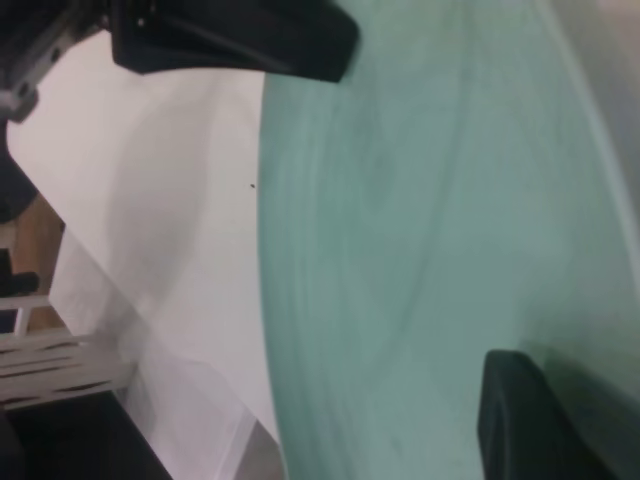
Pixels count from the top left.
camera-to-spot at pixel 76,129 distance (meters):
0.576
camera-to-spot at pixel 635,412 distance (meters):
0.110
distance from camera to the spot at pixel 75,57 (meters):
0.576
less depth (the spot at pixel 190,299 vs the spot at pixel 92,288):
spot at pixel 190,299
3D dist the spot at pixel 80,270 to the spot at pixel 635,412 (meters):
1.370
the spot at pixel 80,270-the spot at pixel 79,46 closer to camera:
spot at pixel 79,46
